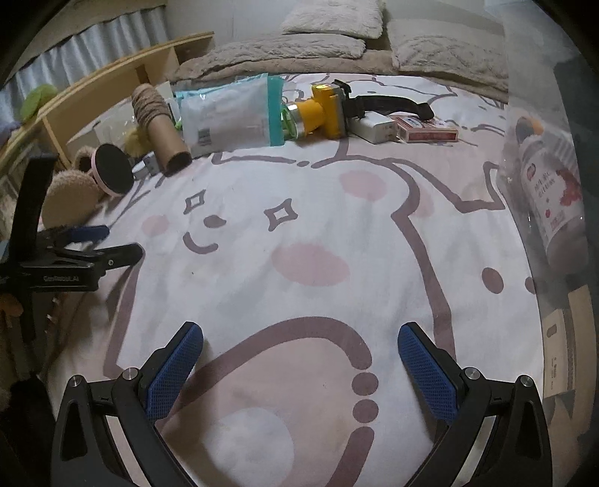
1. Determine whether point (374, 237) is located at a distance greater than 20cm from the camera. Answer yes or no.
no
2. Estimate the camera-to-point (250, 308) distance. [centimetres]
12.7cm
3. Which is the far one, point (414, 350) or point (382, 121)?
point (382, 121)
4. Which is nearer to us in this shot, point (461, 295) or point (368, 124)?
point (461, 295)
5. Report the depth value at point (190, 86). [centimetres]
67.7cm
